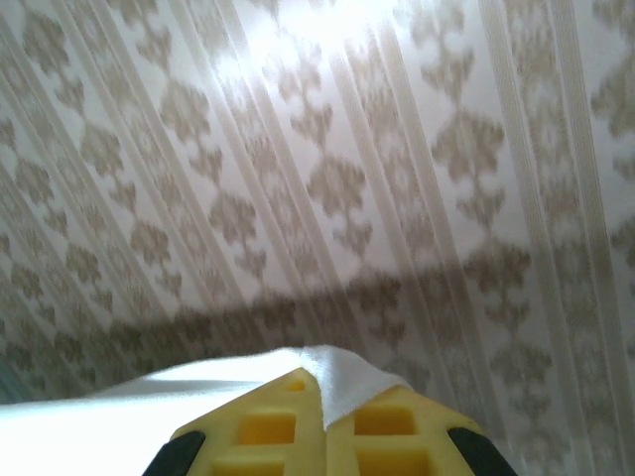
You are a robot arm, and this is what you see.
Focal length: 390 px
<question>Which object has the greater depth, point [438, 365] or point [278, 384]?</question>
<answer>point [438, 365]</answer>
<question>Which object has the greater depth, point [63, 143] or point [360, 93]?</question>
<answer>point [63, 143]</answer>
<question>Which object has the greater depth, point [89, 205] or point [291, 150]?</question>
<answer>point [89, 205]</answer>
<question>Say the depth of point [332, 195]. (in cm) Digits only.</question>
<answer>43.7</answer>
